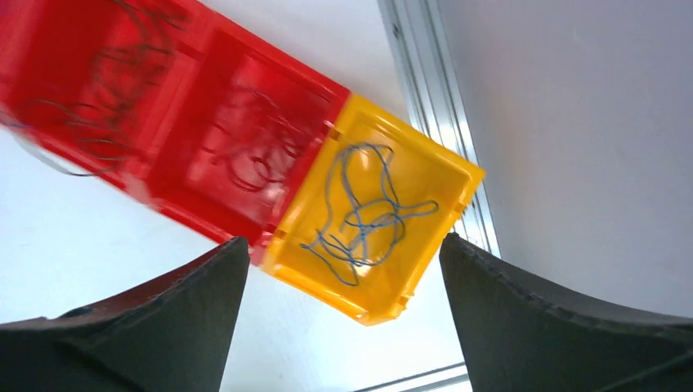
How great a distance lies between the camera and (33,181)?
14.20 inches

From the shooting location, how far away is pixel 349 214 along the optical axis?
1.168ft

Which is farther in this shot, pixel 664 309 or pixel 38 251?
pixel 38 251

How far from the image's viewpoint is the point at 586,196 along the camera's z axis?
222 mm

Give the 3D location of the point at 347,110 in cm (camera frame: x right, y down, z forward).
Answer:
(0.0, -6.7, 26.6)

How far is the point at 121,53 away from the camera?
1.094 feet

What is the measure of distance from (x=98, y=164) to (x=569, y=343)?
366mm

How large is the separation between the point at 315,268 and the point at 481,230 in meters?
0.192

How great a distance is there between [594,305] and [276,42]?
1.097 ft

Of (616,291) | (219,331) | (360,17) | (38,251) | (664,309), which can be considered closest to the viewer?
(219,331)

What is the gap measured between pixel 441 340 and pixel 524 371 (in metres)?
0.326

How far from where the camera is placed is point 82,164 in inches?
12.34

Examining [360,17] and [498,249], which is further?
[498,249]

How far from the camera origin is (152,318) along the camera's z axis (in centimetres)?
7.5

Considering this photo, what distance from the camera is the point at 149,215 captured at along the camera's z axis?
14.31 inches

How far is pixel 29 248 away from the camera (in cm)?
37.2

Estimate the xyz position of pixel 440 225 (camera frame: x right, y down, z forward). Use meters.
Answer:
(0.075, 0.021, 0.280)

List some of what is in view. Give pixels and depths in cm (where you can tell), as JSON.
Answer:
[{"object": "yellow bin", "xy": [422, 136], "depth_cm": 27.0}, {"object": "blue wires", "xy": [363, 216]}, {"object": "red bins", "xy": [302, 122], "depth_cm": 34.2}, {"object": "rail", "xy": [425, 57], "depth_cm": 36.7}]
